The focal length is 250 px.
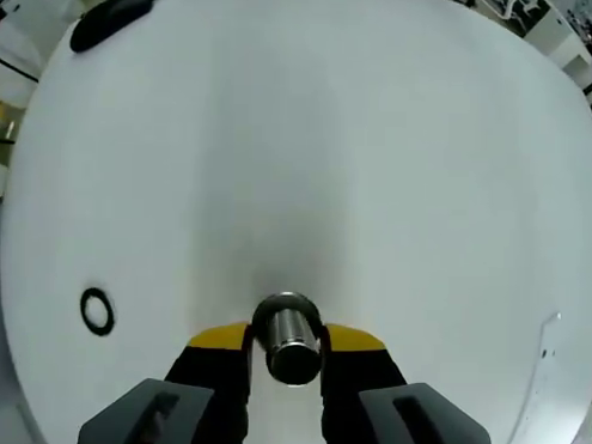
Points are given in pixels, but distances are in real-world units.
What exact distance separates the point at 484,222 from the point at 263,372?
0.189 m

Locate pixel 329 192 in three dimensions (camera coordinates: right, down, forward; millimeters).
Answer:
(20, -18, 150)

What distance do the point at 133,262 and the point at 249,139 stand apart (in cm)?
10.8

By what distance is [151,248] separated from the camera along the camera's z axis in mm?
136

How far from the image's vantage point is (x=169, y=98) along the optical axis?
15.2 centimetres

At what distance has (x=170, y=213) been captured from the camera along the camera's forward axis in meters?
0.141

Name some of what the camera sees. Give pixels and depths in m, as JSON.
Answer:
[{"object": "large bolt", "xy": [292, 328], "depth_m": 0.092}]

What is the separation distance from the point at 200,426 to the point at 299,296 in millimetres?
95

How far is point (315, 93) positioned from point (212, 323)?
162 millimetres

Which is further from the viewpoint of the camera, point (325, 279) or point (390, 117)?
point (390, 117)

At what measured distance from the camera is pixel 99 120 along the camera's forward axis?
146 millimetres

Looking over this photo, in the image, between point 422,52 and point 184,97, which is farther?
point 422,52

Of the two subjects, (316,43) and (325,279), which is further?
(316,43)

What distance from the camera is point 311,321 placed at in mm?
124

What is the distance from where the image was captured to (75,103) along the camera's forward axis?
147 millimetres

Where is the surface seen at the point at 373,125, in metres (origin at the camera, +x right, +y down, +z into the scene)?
(0.054, -0.066, 0.160)

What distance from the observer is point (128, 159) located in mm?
143

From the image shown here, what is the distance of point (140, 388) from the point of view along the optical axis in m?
0.049
